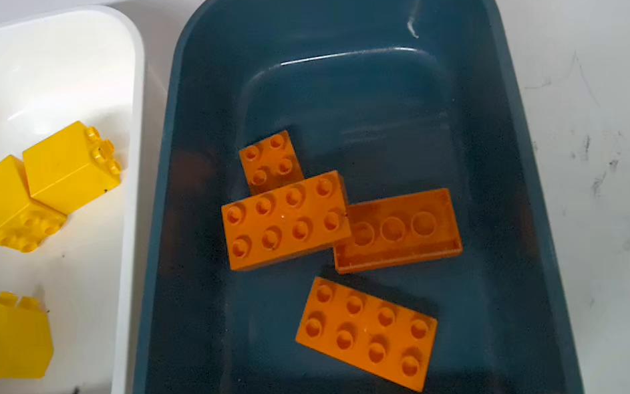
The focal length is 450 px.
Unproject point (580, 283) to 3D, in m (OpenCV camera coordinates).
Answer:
(0.131, 0.039, 0.227)

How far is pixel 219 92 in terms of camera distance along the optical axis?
26.6 centimetres

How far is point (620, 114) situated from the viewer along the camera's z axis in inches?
9.84

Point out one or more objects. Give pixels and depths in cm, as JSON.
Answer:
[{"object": "dark teal-blue plastic tray", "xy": [522, 156], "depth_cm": 18.4}]

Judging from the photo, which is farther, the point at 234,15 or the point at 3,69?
the point at 3,69

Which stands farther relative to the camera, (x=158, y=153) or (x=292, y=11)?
(x=292, y=11)

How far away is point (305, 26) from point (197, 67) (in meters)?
0.070

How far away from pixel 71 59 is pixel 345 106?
0.177 metres

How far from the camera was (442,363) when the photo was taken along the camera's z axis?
0.729 feet

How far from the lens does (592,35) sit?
0.267 metres

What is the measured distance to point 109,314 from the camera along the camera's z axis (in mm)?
258

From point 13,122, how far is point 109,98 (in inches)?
2.85

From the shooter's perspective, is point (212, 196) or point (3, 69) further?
point (3, 69)

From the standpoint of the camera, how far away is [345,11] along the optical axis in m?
0.258

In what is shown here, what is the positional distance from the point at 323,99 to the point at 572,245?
0.156m

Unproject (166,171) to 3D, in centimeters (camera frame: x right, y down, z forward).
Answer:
(-6.9, -1.2, 20.8)

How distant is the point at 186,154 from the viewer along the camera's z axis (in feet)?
0.740

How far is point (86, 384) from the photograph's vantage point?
0.249m
